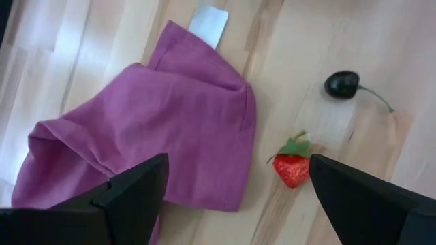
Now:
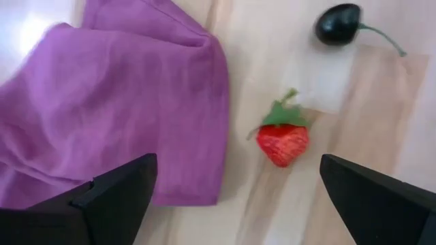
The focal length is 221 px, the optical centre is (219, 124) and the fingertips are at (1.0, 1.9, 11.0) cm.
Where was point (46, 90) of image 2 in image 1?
[120, 111]
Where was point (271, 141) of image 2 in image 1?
[284, 166]
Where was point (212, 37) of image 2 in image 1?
[247, 84]
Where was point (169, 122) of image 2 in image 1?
[207, 144]
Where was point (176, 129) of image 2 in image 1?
[211, 150]
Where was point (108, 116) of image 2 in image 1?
[163, 135]
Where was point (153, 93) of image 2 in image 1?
[198, 120]
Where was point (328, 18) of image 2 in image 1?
[335, 79]
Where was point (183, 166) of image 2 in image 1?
[214, 178]
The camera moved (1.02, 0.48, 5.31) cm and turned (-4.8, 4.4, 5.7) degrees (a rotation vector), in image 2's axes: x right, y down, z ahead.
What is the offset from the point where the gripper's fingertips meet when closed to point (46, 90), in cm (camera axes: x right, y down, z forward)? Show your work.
In image 1: (120, 111)
Lens distortion: small
Corrected for the turn = (120, 111) rotated by (4.8, -4.4, -5.7) degrees = (96, 103)
Shift in x = 96 - 46 = 50 px
Pixels from centre = 96 - 219 = -123 px
Depth = (focal length · move right - pixels from centre · move ahead) / shift = (221 · 1.02 - (-123) · 5.31) / 50 = (225.42 - (-653.13)) / 50 = 878.55 / 50 = 17.6 cm
Right of the camera ≈ -14.0 cm
Down from the camera ≈ -2.8 cm
From the fingertips = (right, down, depth) - fingertips = (-14.0, -2.8, 17.6) - (1.0, 1.9, 11.0) = (-15.0, -4.7, 6.6) cm
Is that point where the fingertips would close? no
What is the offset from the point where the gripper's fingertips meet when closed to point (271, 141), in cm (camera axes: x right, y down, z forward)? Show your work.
In image 1: (284, 166)
Lens distortion: small
Corrected for the turn = (284, 166) rotated by (4.8, -4.4, -5.7) degrees = (268, 141)
Shift in x = 268 - 271 = -3 px, too small to triangulate
Estimated depth ≈ 14.7 cm
Right of the camera = (x - centre x) · depth / focal length = (271 - 219) · 14.7 / 221 = 3.5 cm
Down from the camera = (y - centre y) · depth / focal length = (141 - 124) · 14.7 / 221 = 1.1 cm
From the fingertips = (right, down, depth) - fingertips = (3.5, 1.1, 14.7) - (1.0, 1.9, 11.0) = (2.5, -0.8, 3.7) cm
Is that point where the fingertips would close? no
